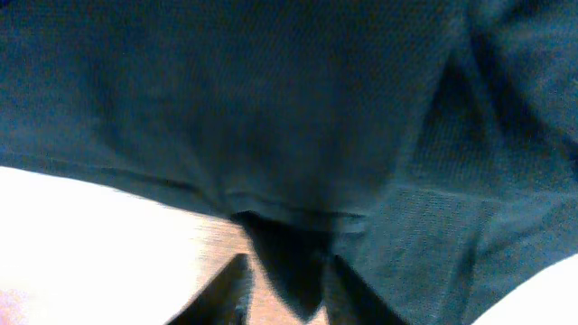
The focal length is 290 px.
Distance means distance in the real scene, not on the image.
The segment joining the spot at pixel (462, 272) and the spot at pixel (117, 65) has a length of 14 cm.
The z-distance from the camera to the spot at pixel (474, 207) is 10 cm.
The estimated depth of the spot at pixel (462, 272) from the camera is 11 cm.
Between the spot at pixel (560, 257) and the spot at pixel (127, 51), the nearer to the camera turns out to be the spot at pixel (127, 51).
